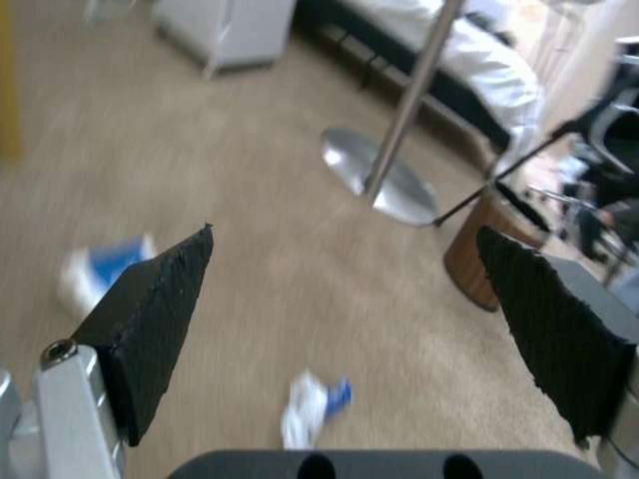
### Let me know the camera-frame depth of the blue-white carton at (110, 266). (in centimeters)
~51.4 centimeters

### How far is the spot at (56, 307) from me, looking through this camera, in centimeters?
~48.0 centimeters

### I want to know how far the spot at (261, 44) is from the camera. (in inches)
~55.0 inches

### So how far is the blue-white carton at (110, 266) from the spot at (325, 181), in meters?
~0.717 meters

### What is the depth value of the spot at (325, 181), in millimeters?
~1110 millimeters

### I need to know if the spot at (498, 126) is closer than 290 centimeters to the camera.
yes

